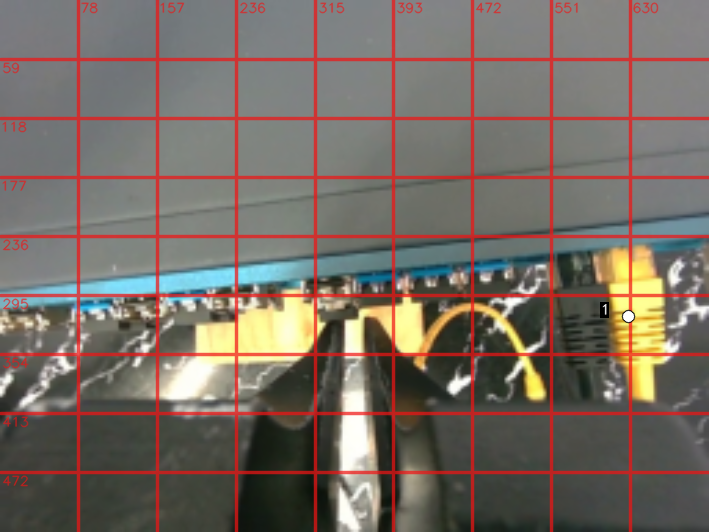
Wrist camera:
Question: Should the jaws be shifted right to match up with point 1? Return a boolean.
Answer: True

